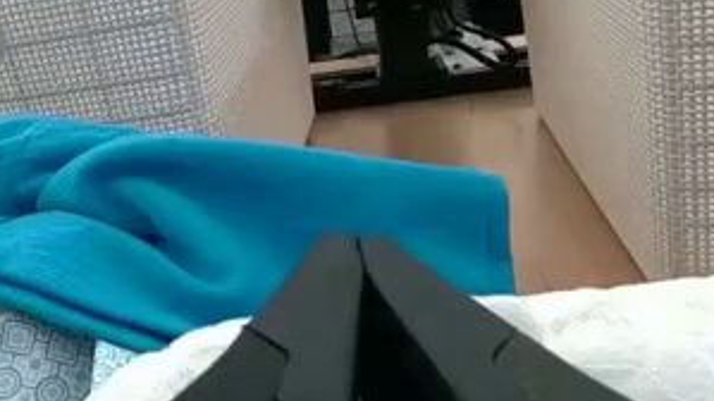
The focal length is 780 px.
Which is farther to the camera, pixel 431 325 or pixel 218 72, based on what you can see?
pixel 218 72

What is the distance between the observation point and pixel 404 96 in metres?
0.78

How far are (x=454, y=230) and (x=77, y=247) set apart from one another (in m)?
0.10

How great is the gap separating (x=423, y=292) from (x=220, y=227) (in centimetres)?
14.2

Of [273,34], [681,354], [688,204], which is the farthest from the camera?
[273,34]

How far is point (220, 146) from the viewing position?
229 mm

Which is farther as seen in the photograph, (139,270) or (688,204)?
(688,204)

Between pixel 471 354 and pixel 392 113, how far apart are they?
27.14 inches

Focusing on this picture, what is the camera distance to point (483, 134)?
0.68 metres

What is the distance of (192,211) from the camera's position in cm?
21.9

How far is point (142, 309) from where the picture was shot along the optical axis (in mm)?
186

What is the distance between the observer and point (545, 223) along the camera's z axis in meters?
0.52

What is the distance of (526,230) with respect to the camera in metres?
0.52

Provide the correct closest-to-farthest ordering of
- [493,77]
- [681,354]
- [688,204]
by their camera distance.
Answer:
[681,354] < [688,204] < [493,77]

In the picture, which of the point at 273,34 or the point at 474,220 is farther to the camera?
the point at 273,34

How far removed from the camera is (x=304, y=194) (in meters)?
0.23

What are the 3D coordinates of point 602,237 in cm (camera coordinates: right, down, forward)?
(15.1, 2.2, 49.8)

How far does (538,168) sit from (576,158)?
0.04 meters

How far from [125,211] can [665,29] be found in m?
0.25

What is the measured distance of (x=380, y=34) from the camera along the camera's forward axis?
746 mm

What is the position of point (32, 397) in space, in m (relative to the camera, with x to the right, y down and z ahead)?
(-0.074, 0.045, 0.172)

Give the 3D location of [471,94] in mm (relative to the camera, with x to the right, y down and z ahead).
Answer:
(112, -107, 780)

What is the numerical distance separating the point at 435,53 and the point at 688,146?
1.513 feet
